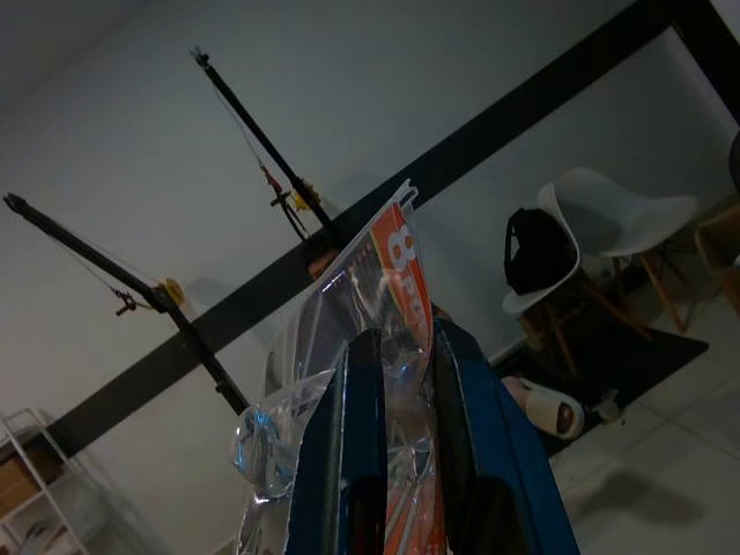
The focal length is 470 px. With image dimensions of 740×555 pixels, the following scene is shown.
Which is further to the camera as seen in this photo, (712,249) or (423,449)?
(712,249)

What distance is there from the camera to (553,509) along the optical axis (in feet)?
0.209

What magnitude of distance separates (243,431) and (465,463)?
82 millimetres

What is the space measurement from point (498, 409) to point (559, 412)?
100.5 cm

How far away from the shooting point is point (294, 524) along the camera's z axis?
6.5 cm

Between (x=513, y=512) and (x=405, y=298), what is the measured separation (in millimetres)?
55

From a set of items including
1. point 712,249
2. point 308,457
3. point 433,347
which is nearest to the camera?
point 308,457

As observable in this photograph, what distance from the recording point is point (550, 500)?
2.55 inches

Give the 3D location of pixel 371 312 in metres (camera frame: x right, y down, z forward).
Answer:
(0.000, 0.010, 0.118)

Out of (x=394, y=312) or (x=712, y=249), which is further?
(x=712, y=249)

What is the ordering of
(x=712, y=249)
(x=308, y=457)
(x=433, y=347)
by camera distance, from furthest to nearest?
(x=712, y=249) > (x=433, y=347) > (x=308, y=457)

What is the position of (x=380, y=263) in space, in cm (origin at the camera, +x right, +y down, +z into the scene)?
(0.3, -0.2, 11.9)

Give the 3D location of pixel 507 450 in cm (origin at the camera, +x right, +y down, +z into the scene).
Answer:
(2.1, 2.7, 7.0)

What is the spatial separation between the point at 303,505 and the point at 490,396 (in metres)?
0.035

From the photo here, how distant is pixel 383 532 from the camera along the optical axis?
6.8 centimetres

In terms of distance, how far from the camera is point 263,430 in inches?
5.02

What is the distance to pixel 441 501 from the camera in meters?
0.080

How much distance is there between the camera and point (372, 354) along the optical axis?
0.299 feet

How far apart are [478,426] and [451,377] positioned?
12mm

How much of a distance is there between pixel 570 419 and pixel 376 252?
3.251 ft

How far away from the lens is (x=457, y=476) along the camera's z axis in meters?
0.072

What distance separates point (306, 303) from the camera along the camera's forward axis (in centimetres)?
13.9
